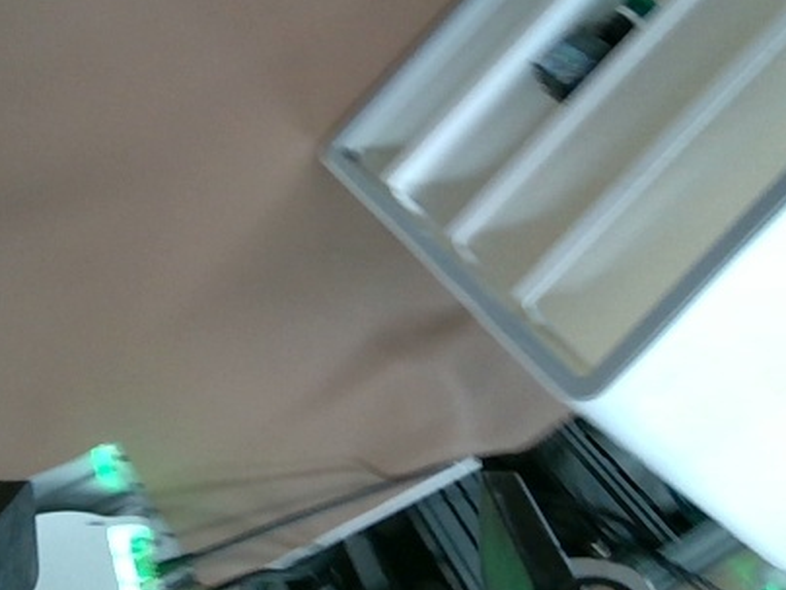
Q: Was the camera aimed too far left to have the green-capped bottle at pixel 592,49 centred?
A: yes
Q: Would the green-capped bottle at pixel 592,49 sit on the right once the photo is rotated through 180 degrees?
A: no
